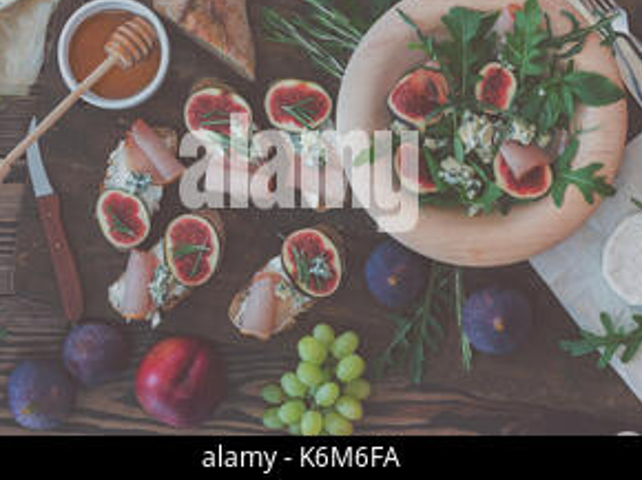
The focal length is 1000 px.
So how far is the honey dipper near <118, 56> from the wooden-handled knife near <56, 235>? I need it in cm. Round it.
Around 14 cm.

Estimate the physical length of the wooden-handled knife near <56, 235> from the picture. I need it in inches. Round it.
Somewhere around 6 in.

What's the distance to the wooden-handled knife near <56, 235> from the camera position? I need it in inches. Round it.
I'd estimate 29 in.

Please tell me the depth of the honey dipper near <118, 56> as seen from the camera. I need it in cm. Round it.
It's 70 cm away.

